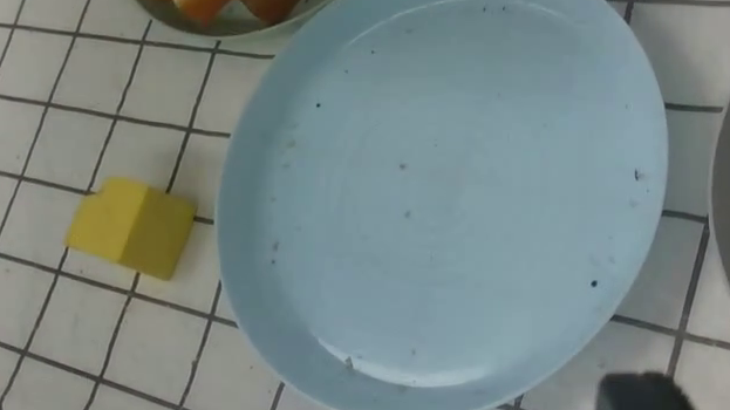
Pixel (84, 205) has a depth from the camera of 18.4 inches.
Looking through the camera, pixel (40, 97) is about 22.0 inches away.
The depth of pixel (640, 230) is 14.6 inches.
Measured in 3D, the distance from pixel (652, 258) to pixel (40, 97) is 13.3 inches.
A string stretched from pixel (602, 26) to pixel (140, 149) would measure 9.1 inches.
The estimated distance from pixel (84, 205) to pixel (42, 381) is 3.6 inches.
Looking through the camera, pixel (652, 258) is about 14.6 inches away.
